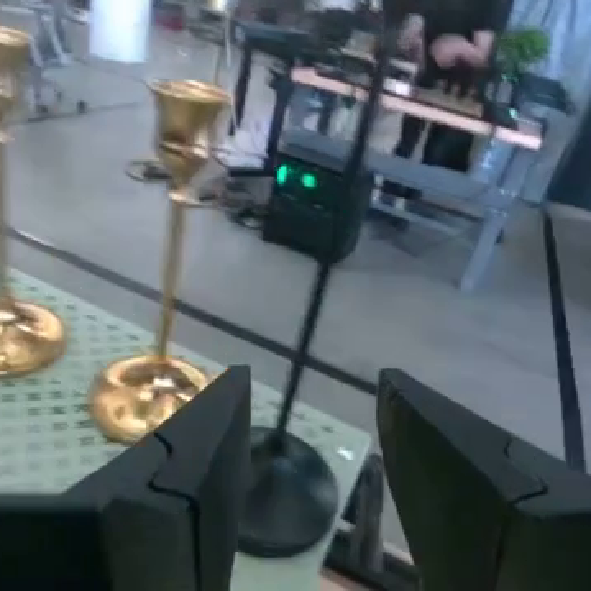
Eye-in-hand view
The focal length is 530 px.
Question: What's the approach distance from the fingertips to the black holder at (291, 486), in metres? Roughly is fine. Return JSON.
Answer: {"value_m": 0.09}

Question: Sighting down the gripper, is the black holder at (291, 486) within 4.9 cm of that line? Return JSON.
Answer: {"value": false}

